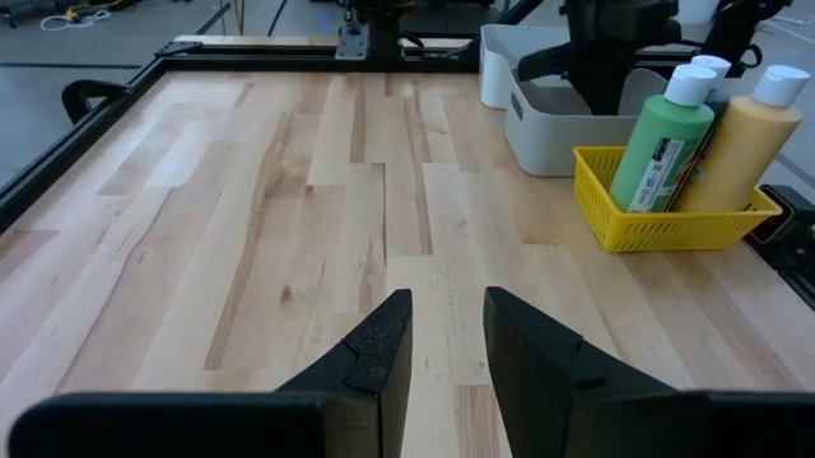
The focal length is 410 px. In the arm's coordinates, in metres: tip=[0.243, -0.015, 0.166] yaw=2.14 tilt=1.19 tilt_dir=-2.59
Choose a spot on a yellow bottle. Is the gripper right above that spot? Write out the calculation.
Yellow bottle: at (759, 122)
Spot straight below the gripper: below the picture
Offset right in the picture ~ 0.257 m
Offset up in the picture ~ 0.219 m
Picture right, in the arm's axes = (cos(yaw), sin(yaw)) = (cos(2.14), sin(2.14)) = (-0.539, 0.842)
Picture up, in the arm's axes = (-sin(yaw), cos(yaw)) = (-0.842, -0.539)
Move = offset right * picture right + offset up * picture up = 0.257 * (-0.539, 0.842) + 0.219 * (-0.842, -0.539) = (-0.323, 0.098) m
New position = tip + move = (0.243, -0.015) + (-0.323, 0.098) = (-0.080, 0.083) m
Distance to move = sqrt((-0.323)**2 + 0.098**2) = 0.338 m
Lined up (within 0.02 m)? 0.338 >= 0.02, so no
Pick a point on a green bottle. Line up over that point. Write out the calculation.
Green bottle: at (675, 121)
Spot straight below the gripper: below the picture
Offset right in the picture ~ 0.189 m
Offset up in the picture ~ 0.214 m
Picture right, in the arm's axes = (cos(yaw), sin(yaw)) = (cos(2.14), sin(2.14)) = (-0.539, 0.842)
Picture up, in the arm's axes = (-sin(yaw), cos(yaw)) = (-0.842, -0.539)
Move = offset right * picture right + offset up * picture up = 0.189 * (-0.539, 0.842) + 0.214 * (-0.842, -0.539) = (-0.282, 0.044) m
New position = tip + move = (0.243, -0.015) + (-0.282, 0.044) = (-0.039, 0.029) m
Distance to move = sqrt((-0.282)**2 + 0.044**2) = 0.285 m
Lined up before the move (within 0.02 m)? 0.285 >= 0.02, so no
